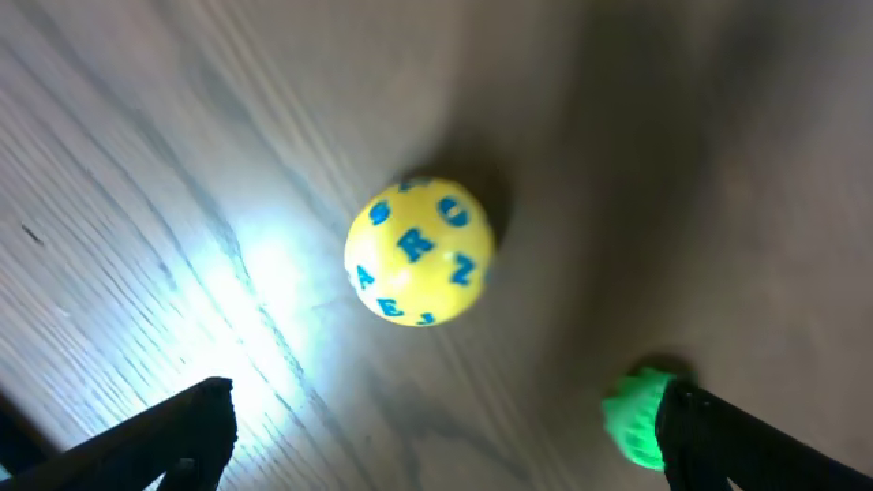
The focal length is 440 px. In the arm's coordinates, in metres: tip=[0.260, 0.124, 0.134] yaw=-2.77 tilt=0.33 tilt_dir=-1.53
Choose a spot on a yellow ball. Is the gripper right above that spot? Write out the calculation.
Yellow ball: pixel (419, 244)
Spot straight below the gripper: (414, 301)
Gap right in the image: about 0.002 m
Gap up in the image: about 0.022 m
Image right, in the arm's axes = (cos(yaw), sin(yaw)) = (cos(-2.77), sin(-2.77)) = (-0.932, -0.363)
Image up, in the arm's axes = (-sin(yaw), cos(yaw)) = (0.363, -0.932)
Move = gap right * image right + gap up * image up = 0.002 * (-0.932, -0.363) + 0.022 * (0.363, -0.932) = (0.006, -0.021) m
New position = tip + move = (0.260, 0.124) + (0.006, -0.021) = (0.266, 0.103) m
Length of the move = sqrt(0.006^2 + (-0.021)^2) = 0.022 m
Lined up (within 0.02 m)? 0.022 >= 0.02, so no
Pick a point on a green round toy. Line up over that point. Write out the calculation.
Green round toy: pixel (632, 407)
Spot straight below the gripper: (414, 301)
Gap right in the image: about 0.121 m
Gap up in the image: about -0.073 m
Image right, in the arm's axes = (cos(yaw), sin(yaw)) = (cos(-2.77), sin(-2.77)) = (-0.932, -0.363)
Image up, in the arm's axes = (-sin(yaw), cos(yaw)) = (0.363, -0.932)
Move = gap right * image right + gap up * image up = 0.121 * (-0.932, -0.363) + (-0.073) * (0.363, -0.932) = (-0.139, 0.024) m
New position = tip + move = (0.260, 0.124) + (-0.139, 0.024) = (0.121, 0.148) m
Length of the move = sqrt((-0.139)^2 + 0.024^2) = 0.141 m
Lined up already (within 0.02 m)? 0.141 >= 0.02, so no
